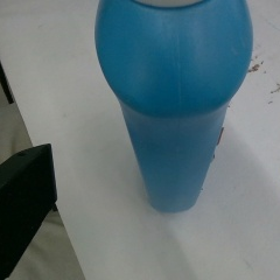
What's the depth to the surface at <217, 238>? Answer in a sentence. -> Measured from the camera, the surface at <217, 238> is 19.8 cm away.
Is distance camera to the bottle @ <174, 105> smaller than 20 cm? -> Yes.
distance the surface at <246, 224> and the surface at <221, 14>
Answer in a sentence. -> A string stretched from the surface at <246, 224> to the surface at <221, 14> would measure 17.9 cm.
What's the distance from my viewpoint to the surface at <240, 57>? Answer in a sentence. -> The range from the camera to the surface at <240, 57> is 7.2 cm.
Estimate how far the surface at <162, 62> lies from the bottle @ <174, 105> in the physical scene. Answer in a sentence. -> Measured point to point, the bottle @ <174, 105> and the surface at <162, 62> are 1.3 cm apart.
